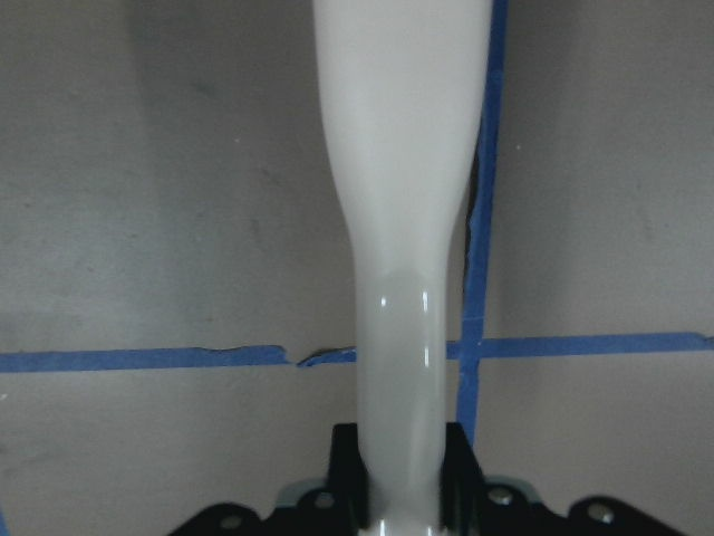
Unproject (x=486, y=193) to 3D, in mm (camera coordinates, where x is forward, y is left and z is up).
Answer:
(208, -50, 29)

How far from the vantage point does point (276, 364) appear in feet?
0.776

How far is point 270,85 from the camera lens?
7.66 inches

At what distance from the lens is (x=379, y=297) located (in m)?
0.133

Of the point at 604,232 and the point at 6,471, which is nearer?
the point at 604,232

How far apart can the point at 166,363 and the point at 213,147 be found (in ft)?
0.332

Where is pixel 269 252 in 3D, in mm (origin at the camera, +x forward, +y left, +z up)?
(218, 40, 5)

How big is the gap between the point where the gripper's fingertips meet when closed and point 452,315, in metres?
0.084

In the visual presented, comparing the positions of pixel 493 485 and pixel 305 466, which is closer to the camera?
pixel 493 485

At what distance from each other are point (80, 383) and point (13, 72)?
0.442 ft

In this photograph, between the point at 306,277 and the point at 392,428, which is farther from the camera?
the point at 306,277

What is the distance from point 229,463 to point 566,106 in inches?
8.78

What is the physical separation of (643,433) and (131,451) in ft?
0.834

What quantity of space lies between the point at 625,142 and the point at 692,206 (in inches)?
1.70

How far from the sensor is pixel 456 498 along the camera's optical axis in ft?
0.411

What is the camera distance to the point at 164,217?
0.211 metres

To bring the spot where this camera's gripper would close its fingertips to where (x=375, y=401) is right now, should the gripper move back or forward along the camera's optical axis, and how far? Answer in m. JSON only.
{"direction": "back", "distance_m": 0.025}

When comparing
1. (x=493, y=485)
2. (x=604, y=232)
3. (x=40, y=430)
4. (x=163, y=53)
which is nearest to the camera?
(x=493, y=485)

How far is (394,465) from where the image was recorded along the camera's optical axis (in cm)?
13.4

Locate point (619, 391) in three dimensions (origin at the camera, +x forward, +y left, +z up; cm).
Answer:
(24.8, -12.3, -6.1)

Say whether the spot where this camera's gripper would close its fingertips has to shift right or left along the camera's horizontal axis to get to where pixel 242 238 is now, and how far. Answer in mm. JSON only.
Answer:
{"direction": "left", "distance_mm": 61}

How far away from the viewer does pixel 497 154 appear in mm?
202

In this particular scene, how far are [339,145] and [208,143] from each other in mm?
89

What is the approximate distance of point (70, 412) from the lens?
0.242 m

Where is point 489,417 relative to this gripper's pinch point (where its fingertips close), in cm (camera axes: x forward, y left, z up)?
(9.1, -5.0, -1.4)

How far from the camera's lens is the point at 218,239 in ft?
0.705

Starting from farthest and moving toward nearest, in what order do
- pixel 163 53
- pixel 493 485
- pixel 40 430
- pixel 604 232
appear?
pixel 40 430 > pixel 604 232 > pixel 163 53 > pixel 493 485
